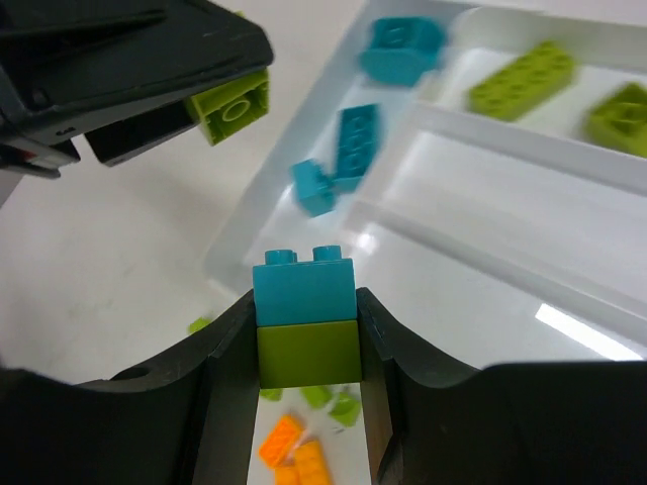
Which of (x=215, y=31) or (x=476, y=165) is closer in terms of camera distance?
(x=215, y=31)

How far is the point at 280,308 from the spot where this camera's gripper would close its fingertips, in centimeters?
2.6

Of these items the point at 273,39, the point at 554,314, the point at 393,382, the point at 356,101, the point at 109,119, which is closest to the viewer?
the point at 393,382

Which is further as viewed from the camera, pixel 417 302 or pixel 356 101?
pixel 356 101

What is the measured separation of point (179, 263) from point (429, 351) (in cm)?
32.1

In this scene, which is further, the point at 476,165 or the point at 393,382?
the point at 476,165

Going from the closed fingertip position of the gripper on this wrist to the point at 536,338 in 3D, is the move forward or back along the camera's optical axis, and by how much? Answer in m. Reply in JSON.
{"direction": "forward", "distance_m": 0.080}

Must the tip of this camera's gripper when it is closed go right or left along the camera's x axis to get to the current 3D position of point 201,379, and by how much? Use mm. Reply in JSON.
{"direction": "left", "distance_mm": 17}

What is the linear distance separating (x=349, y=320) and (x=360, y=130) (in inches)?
8.31

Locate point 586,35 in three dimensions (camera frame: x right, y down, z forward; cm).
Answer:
(16.3, -13.1, 24.6)

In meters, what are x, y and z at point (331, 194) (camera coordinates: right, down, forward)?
(0.004, -0.039, 0.303)

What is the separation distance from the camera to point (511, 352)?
232mm

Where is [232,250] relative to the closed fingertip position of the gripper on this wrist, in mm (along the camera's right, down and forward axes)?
(-72, -15, 181)

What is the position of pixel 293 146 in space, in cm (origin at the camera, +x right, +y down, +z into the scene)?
(-2.7, -8.4, 33.8)

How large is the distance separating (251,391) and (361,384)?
0.109 ft

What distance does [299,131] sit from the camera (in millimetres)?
338

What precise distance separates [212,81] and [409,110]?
0.19 metres

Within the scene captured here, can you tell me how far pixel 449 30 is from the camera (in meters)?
0.29

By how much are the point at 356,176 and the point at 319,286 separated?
0.591ft

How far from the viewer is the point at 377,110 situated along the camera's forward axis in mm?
304

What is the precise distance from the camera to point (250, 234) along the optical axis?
338 mm

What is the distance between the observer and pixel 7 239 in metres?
0.50

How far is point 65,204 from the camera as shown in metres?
0.47

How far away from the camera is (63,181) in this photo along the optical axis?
1.614ft

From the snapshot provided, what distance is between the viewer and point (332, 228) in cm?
30.9

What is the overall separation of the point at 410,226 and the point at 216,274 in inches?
6.29

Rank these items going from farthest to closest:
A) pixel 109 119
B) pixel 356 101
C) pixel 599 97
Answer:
pixel 356 101 → pixel 599 97 → pixel 109 119
